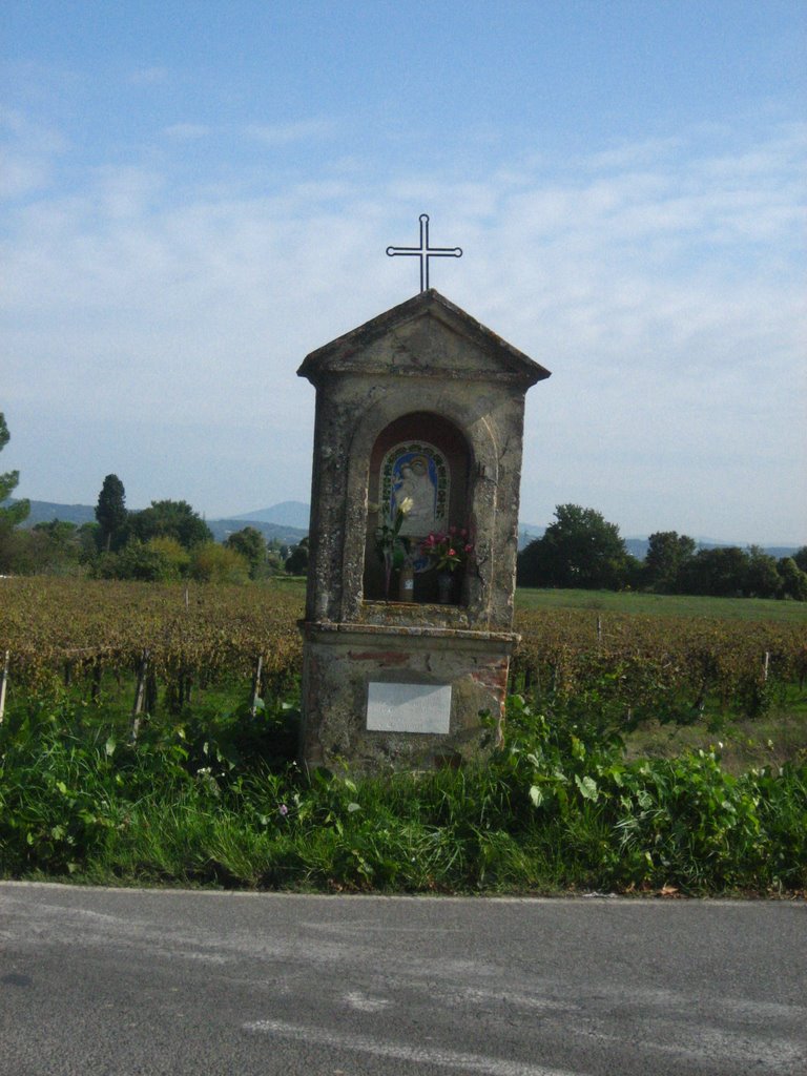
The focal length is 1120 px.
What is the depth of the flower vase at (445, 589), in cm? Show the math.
Edges: (446, 570), (443, 604)
Actual size ≈ 23.2 cm
Size in the image = √((446 − 443)² + (604 − 570)²) = 34 px
Distance = focal length × actual size ÷ size in the image = 1120 × 23.2 ÷ 34 = 764.2 cm
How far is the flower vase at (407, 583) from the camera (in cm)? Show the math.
Edges: (406, 567), (405, 603)
Actual size ≈ 24.3 cm
Size in the image = √((406 − 405)² + (603 − 567)²) = 36 px
Distance = focal length × actual size ÷ size in the image = 1120 × 24.3 ÷ 36 = 756.0 cm
